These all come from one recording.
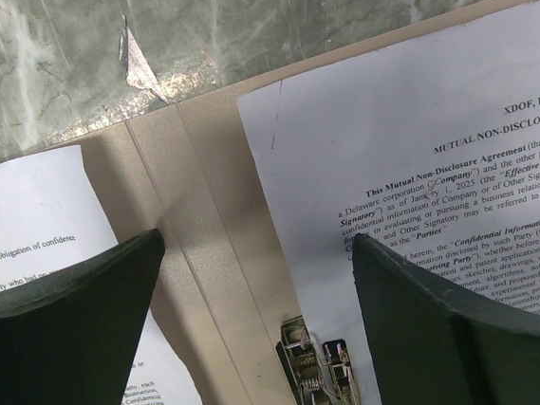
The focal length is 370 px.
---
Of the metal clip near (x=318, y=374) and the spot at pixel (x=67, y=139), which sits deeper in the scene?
the metal clip near (x=318, y=374)
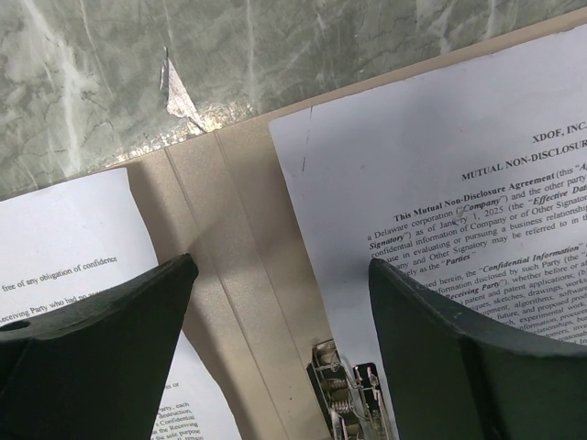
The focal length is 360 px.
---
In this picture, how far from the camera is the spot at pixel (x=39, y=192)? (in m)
about 0.142 metres
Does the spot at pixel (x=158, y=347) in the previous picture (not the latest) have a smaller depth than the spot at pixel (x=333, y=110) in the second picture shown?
nope
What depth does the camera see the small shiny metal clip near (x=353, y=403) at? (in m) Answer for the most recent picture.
about 0.174 metres
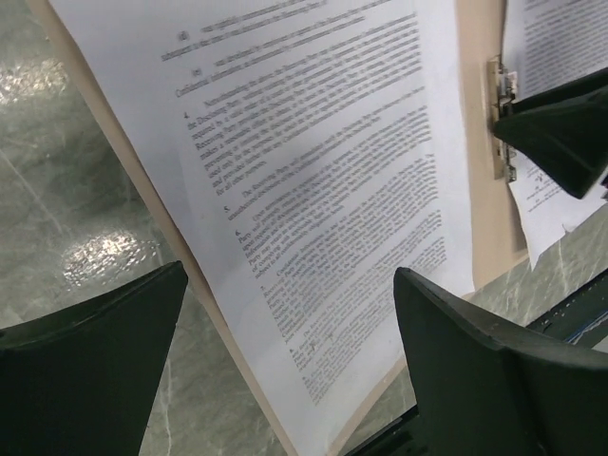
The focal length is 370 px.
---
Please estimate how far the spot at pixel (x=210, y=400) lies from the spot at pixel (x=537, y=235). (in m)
about 0.338 metres
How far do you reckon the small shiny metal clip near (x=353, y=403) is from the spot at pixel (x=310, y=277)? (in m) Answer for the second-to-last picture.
about 0.071 metres
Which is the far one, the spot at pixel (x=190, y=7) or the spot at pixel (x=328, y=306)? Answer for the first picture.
the spot at pixel (x=328, y=306)
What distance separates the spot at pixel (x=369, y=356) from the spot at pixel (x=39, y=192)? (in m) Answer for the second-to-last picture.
about 0.157 metres
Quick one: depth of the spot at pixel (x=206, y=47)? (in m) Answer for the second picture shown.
about 0.127 metres
